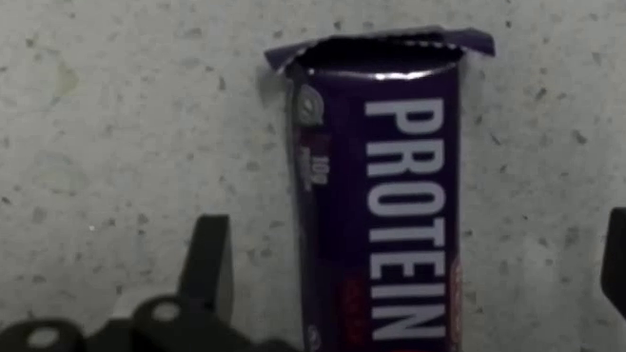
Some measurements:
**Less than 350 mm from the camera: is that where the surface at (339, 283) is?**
Yes.

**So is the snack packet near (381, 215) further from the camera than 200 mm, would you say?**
No.

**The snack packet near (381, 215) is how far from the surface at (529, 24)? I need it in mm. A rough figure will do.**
58

